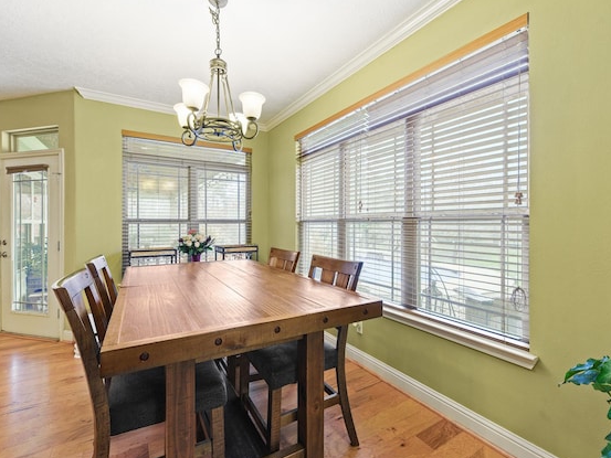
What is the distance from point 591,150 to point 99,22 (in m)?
3.04

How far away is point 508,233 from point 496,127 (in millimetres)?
595

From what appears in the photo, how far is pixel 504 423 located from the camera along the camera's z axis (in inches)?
62.5

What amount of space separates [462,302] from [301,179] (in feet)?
7.24

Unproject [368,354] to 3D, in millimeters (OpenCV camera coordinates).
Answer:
(527, 1065, 2448)

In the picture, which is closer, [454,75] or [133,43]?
[454,75]

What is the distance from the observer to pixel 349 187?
2736 mm

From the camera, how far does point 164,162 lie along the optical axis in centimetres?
355

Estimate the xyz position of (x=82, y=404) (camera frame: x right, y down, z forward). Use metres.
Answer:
(-1.56, 1.22, 1.96)

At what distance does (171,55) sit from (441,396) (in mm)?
3318

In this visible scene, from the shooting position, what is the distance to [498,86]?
165 cm

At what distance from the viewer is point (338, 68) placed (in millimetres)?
2655

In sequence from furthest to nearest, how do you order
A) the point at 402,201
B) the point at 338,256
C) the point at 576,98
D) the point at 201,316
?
1. the point at 338,256
2. the point at 402,201
3. the point at 576,98
4. the point at 201,316

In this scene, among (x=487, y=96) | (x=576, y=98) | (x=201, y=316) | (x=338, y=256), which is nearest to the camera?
(x=201, y=316)

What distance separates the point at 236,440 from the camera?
1.54m

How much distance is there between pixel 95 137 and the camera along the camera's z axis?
3.12 meters

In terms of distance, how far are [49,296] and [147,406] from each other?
3.08m

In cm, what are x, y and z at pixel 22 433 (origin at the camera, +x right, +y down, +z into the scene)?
(-170, 123, 167)

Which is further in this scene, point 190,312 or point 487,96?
point 487,96

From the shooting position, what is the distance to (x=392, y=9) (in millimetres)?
1938

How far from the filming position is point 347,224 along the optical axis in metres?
2.80

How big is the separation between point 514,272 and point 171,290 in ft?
6.11

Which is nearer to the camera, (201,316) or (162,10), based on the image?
(201,316)
